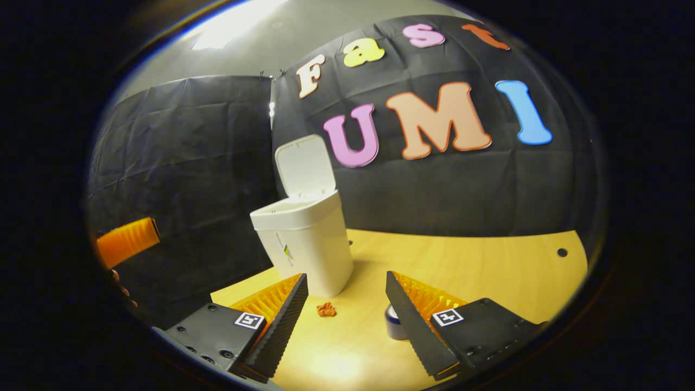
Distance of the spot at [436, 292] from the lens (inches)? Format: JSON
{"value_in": 4.1}
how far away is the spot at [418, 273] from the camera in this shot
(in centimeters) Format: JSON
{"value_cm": 42.6}
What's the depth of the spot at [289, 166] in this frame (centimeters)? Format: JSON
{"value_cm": 53.2}
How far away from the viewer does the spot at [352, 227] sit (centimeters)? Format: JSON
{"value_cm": 93.2}
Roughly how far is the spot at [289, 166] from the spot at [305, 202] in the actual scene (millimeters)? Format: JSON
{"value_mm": 144}
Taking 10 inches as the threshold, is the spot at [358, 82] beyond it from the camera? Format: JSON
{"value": true}
